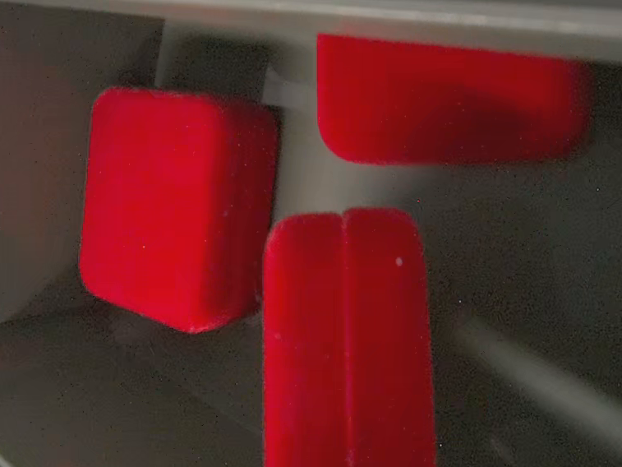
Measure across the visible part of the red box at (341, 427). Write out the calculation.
Real size ≈ 2.2 cm
Edges: (266, 430), (434, 425)
Size in the image = √((434 - 266)² + (430 - 425)²) = 168 px
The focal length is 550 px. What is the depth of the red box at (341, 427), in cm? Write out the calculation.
Depth = focal length · real size / size in the image = 550 · 2.2 / 168 = 7.2 cm
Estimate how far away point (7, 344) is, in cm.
15.2
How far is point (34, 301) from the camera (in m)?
0.157
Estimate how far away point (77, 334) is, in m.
0.160
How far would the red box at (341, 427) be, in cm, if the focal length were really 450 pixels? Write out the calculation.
Depth = focal length · real size / size in the image = 450 · 2.2 / 168 = 5.9 cm
